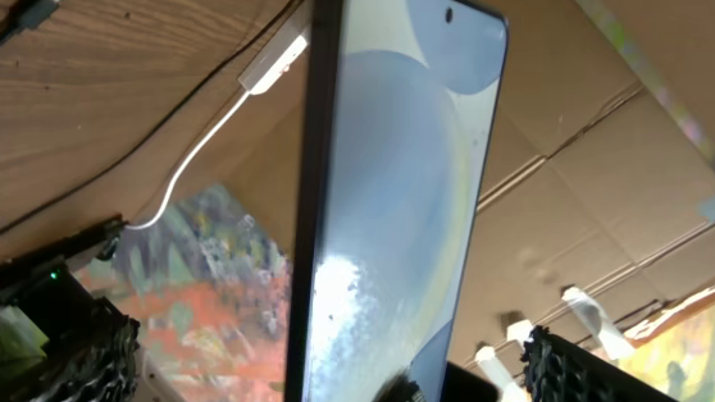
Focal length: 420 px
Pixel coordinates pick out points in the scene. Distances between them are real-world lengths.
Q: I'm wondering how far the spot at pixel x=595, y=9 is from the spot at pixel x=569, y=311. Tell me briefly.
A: About 24.6 in.
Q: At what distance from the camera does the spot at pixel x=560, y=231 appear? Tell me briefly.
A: Close to 35.7 in.
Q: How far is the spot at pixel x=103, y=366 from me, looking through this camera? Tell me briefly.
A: Somewhere near 3.2 in.
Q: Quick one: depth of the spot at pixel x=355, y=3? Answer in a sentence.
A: That's 2.9 in.
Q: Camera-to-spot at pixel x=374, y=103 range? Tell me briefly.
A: Estimated at 3.3 in.
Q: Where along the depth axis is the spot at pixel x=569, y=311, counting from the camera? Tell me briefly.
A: Roughly 37.4 in from the viewpoint.
